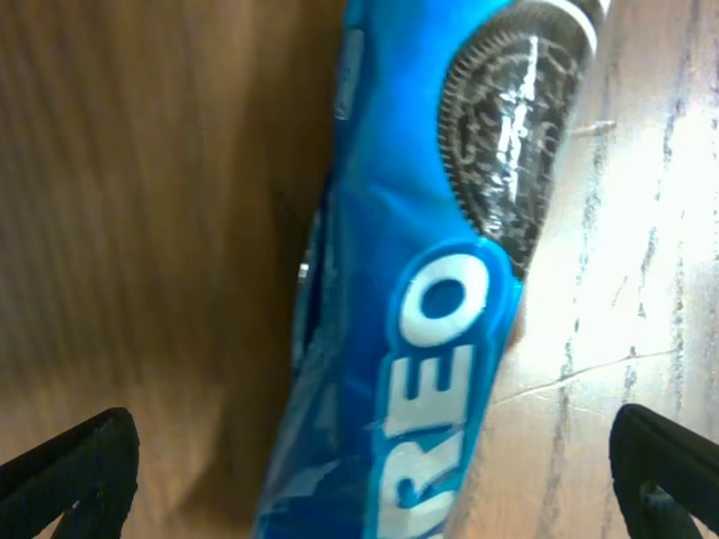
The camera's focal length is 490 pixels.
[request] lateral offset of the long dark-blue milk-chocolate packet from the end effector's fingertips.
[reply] Right 1.4 cm
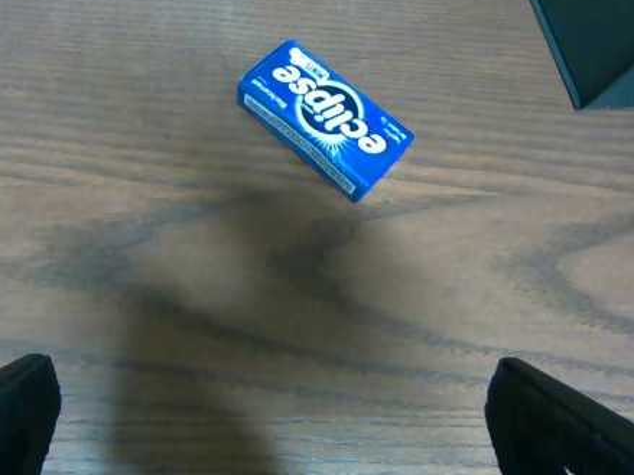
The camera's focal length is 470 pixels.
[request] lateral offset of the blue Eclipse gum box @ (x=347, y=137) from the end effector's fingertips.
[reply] Right 3.5 cm
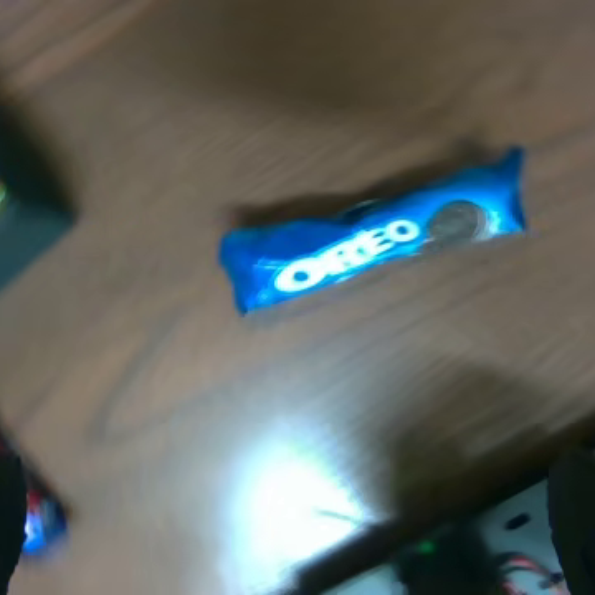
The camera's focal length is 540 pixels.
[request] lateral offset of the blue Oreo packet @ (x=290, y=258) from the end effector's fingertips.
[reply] Right 0.5 cm
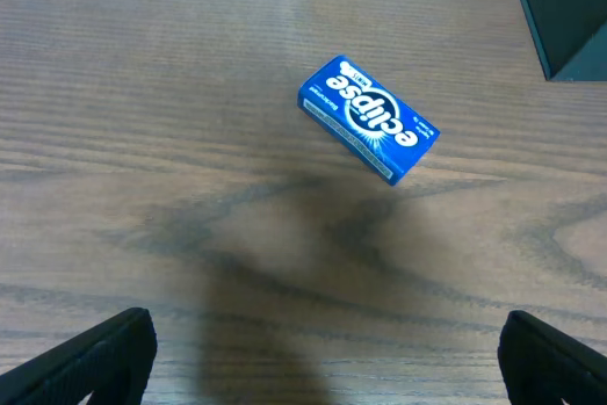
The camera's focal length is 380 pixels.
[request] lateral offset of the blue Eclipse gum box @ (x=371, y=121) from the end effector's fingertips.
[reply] Right 2.7 cm
